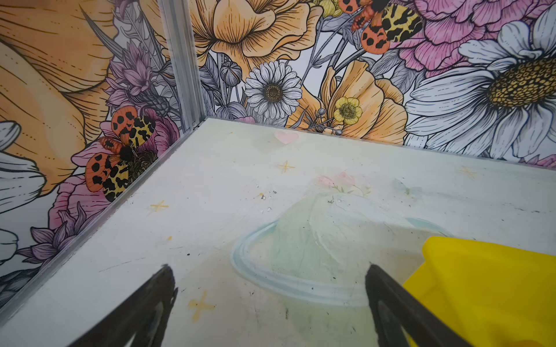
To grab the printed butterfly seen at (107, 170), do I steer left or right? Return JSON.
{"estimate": "left"}
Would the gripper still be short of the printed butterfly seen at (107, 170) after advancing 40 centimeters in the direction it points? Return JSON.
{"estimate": false}
